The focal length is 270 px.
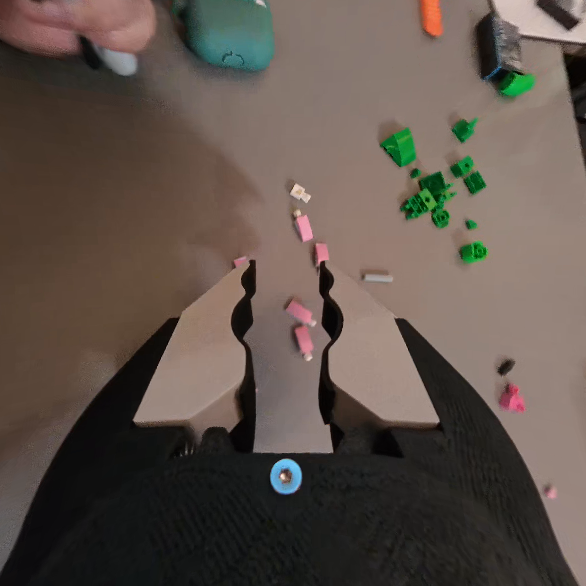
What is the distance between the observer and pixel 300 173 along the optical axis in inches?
7.78

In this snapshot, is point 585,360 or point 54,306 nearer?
point 54,306

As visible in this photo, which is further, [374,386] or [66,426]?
[66,426]

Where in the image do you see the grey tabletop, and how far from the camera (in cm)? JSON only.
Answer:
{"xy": [174, 180], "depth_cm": 17.3}

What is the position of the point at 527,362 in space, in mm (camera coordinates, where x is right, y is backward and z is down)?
(202, -240, 60)

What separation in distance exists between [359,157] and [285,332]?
147 millimetres

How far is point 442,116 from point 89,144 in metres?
0.274

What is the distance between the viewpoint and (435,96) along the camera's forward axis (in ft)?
0.782

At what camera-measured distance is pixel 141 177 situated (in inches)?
6.61

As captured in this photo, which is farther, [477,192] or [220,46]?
[477,192]

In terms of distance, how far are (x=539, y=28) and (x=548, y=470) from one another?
423 millimetres

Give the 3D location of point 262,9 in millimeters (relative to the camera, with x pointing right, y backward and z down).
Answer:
(-20, -173, -185)

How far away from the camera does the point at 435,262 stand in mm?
224

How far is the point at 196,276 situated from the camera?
0.172 metres

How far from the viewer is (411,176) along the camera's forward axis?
222 millimetres

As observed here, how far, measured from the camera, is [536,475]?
0.761 ft

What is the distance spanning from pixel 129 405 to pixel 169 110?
0.619 feet

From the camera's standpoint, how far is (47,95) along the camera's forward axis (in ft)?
0.515

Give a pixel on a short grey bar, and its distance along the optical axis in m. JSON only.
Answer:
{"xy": [377, 277], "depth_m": 0.202}
